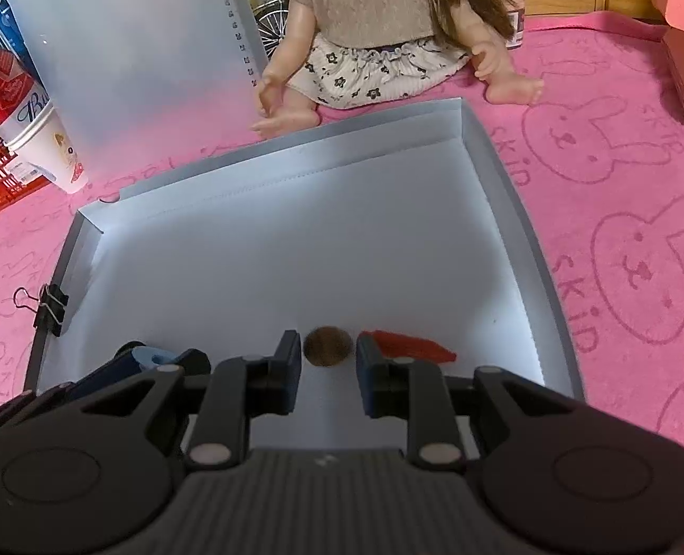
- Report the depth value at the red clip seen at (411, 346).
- The red clip seen at (411, 346) is at a depth of 176 millimetres.
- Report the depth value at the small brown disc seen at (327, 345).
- The small brown disc seen at (327, 345) is at a depth of 189 millimetres.
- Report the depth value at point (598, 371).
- Point (598, 371) is at a depth of 153 millimetres.
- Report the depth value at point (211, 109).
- Point (211, 109) is at a depth of 294 millimetres.
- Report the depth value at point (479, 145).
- Point (479, 145) is at a depth of 204 millimetres.
